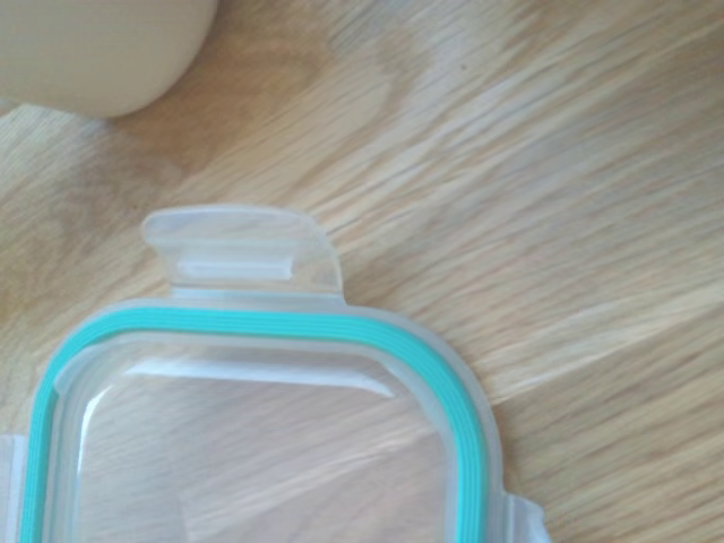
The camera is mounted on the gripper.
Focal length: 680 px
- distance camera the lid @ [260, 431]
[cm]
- Roughly 19.1 cm.
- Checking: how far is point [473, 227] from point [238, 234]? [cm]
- My estimate is 7.3 cm.
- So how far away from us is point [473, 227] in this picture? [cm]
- Depth: 16.5 cm.
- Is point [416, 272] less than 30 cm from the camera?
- Yes.
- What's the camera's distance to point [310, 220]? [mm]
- Depth: 190 mm.
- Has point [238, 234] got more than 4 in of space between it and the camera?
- Yes.
